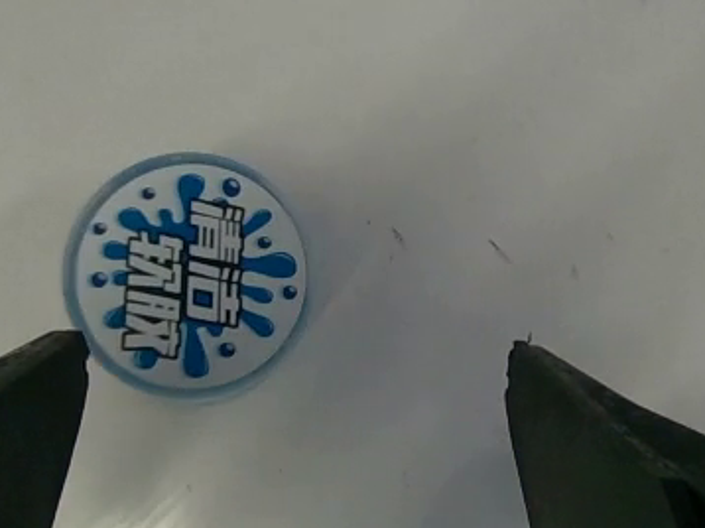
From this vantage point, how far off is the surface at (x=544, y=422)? 124 mm
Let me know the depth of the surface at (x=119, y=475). 247 mm
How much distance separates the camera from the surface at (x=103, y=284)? 190 mm
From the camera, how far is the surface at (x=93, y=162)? 266 mm
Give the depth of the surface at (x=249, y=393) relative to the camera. 259 mm
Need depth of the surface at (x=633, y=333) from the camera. 284 mm
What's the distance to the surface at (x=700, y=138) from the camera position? 304 mm
